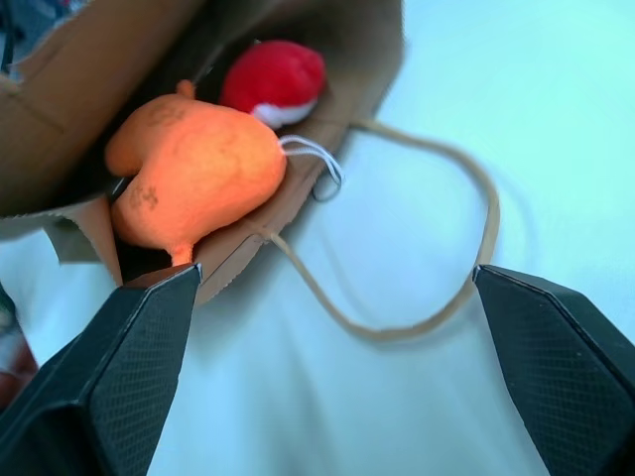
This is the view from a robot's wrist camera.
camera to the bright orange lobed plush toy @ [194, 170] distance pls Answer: 16.3 cm.
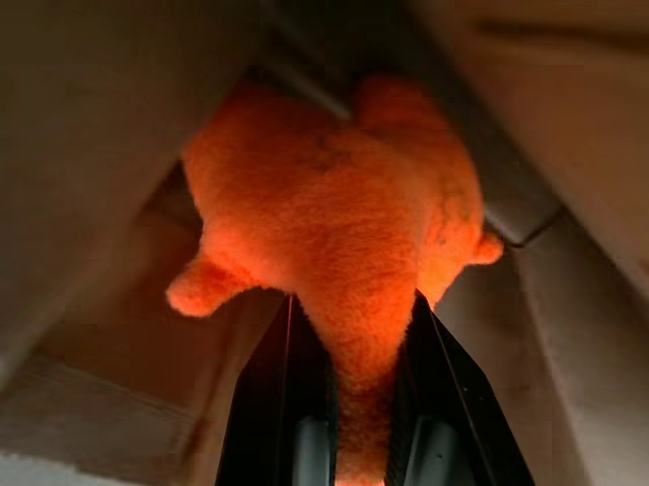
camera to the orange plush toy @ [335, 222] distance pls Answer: 7.3 cm.
